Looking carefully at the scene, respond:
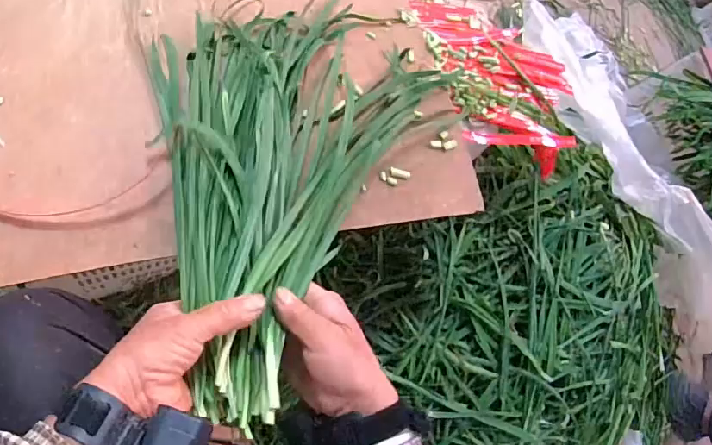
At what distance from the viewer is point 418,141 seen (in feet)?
1.703

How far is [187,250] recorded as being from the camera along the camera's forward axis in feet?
1.234

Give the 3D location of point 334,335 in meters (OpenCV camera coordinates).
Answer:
(-0.014, 0.076, 0.356)

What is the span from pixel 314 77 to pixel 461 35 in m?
0.217

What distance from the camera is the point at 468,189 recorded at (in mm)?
522

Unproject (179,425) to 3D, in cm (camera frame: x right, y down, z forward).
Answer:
(-9.8, 11.6, 27.4)

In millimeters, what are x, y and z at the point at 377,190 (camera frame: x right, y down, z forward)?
(20, -28, 482)

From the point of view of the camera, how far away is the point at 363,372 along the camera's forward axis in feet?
1.158

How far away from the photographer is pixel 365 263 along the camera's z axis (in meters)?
0.681

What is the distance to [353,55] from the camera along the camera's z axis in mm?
518

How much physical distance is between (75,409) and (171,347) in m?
0.071

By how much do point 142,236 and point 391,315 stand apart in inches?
13.91

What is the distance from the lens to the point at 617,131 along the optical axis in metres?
0.652

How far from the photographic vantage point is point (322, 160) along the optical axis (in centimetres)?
45.2

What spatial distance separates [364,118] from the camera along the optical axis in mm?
489
